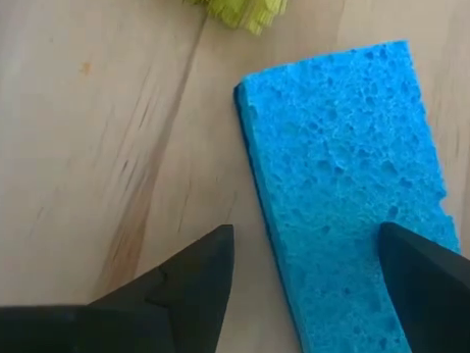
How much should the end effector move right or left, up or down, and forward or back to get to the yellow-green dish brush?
left: 0.020 m, then up: 0.069 m, then forward: 0.016 m
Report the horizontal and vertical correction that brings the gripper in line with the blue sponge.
right: 0.009 m, then up: 0.028 m
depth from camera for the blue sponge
approximately 0.103 m
